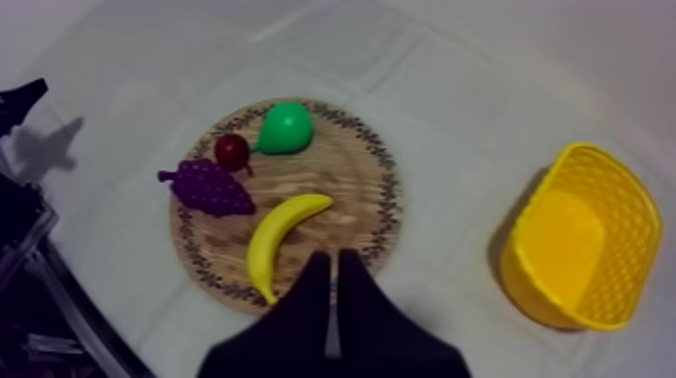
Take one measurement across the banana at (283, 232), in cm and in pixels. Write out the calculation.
Physical span ≈ 12.4 cm
Endpoints: (254, 285), (306, 194)
Apparent span = sqrt((306 - 254)^2 + (285 - 194)^2) = 105 px
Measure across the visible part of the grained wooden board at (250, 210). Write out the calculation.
Physical span ≈ 30.6 cm
Endpoints: (173, 239), (392, 159)
Apparent span = sqrt((392 - 173)^2 + (239 - 159)^2) = 233 px
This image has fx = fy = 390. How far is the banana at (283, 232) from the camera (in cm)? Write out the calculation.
Distance from the camera = focal length * physical span / apparent span = 390 * 12.4 / 105 = 46.1 cm
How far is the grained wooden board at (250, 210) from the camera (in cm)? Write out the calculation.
Distance from the camera = focal length * physical span / apparent span = 390 * 30.6 / 233 = 51.2 cm
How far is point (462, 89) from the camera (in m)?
0.581
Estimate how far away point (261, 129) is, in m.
0.505
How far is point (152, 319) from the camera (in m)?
0.431
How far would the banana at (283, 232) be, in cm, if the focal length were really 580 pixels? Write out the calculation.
Distance from the camera = focal length * physical span / apparent span = 580 * 12.4 / 105 = 68.5 cm
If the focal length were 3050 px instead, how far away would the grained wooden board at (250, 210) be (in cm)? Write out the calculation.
Distance from the camera = focal length * physical span / apparent span = 3050 * 30.6 / 233 = 400.6 cm
